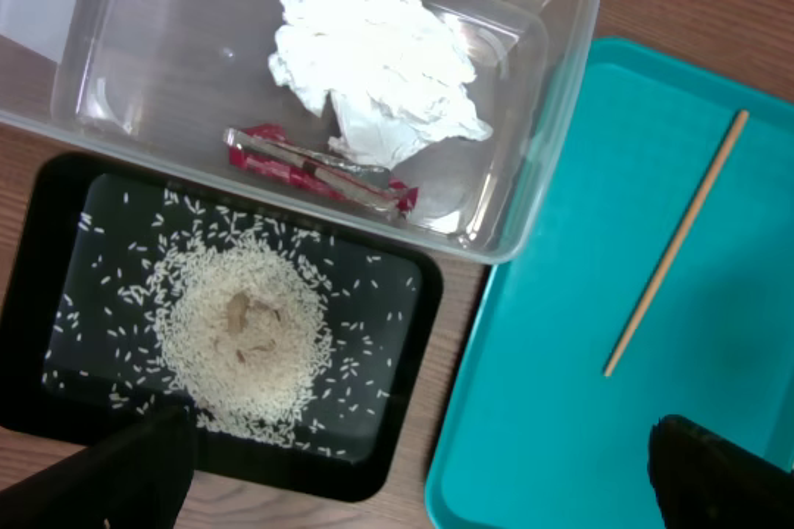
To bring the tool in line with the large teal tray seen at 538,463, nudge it right.
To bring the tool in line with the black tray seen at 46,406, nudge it left.
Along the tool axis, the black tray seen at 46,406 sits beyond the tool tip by 19.0 centimetres.
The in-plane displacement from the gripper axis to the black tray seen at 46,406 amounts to 27.3 centimetres left and 16.9 centimetres down.
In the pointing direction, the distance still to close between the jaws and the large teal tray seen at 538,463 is 21.0 centimetres.
